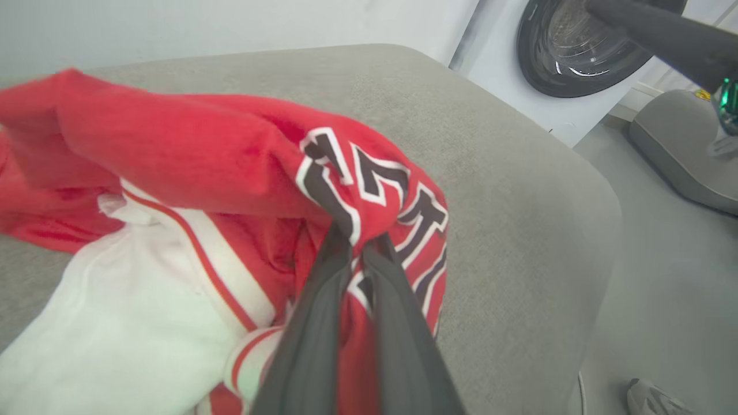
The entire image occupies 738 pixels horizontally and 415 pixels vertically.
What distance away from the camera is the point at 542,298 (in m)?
0.22

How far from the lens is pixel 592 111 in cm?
82.6

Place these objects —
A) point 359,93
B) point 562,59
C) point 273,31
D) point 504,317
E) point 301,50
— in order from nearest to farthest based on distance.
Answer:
1. point 504,317
2. point 359,93
3. point 301,50
4. point 273,31
5. point 562,59

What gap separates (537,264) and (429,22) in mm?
803

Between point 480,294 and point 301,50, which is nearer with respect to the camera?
point 480,294

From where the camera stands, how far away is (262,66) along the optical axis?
0.32m

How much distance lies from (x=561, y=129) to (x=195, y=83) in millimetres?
1015

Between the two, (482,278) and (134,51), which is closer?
(482,278)

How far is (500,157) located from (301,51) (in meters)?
0.29

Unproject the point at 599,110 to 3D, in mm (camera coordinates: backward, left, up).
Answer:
(-821, -702, 267)

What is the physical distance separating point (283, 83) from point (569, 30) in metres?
0.77

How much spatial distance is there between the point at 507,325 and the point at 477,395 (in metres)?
0.06

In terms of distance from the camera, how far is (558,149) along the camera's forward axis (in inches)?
16.59

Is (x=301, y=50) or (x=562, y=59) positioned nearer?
(x=301, y=50)

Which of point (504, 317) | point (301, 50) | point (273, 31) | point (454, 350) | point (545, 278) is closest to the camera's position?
point (454, 350)

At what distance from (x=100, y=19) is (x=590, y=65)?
40.95 inches

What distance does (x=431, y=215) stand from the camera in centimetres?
11.8

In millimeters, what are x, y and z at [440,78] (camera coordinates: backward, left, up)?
(-453, -119, 194)

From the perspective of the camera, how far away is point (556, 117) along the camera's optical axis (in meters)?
0.87

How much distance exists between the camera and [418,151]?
28.8 cm

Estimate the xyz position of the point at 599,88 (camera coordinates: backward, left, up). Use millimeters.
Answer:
(-740, -634, 301)

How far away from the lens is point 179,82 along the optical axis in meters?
0.25

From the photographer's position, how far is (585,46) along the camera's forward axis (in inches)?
27.93
